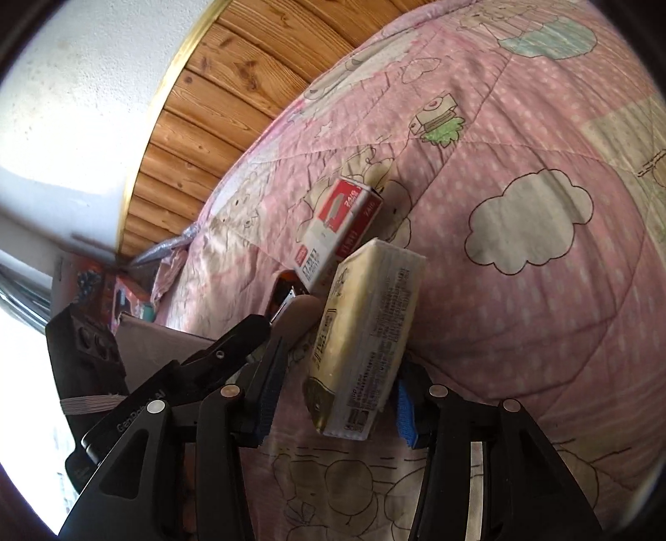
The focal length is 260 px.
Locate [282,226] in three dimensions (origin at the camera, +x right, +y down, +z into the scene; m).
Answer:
(-0.046, -0.048, 0.245)

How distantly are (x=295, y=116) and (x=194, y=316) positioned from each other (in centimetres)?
35.9

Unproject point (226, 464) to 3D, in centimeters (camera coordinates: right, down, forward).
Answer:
(-2.5, 4.6, 4.7)

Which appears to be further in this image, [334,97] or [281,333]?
[334,97]

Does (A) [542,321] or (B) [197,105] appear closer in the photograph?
(A) [542,321]

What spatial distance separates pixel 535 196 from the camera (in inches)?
3.33

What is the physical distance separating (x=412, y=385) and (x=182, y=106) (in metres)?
0.496

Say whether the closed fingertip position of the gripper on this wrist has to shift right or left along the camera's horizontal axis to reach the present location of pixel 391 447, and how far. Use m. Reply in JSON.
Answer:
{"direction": "right", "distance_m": 0.027}

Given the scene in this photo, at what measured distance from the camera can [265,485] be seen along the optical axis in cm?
14.1

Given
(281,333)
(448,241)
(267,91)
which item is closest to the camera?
(448,241)

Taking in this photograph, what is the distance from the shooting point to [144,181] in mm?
453

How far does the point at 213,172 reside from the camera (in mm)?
464

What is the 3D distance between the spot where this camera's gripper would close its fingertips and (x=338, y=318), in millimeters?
35

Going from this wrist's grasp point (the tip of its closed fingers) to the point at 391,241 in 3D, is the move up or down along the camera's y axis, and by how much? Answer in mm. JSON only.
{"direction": "up", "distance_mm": 56}

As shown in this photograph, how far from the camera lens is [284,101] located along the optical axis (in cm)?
34.2

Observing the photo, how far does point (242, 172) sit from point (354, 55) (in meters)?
0.279

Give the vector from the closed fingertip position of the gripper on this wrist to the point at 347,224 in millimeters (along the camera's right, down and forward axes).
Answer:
(9, -66, 17)

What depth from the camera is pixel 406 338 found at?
90 millimetres

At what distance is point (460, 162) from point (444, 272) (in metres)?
0.066

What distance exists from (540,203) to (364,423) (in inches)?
4.79

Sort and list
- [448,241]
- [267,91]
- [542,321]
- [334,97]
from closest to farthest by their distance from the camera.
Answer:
[542,321]
[448,241]
[334,97]
[267,91]

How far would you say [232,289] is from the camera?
0.286 metres

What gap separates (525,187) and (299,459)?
19.6 centimetres

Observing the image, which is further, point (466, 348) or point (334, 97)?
point (334, 97)

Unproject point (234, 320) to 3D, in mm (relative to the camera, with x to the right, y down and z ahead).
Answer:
(-100, 47, 253)

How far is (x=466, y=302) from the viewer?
0.325ft

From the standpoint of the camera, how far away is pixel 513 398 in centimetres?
7.0
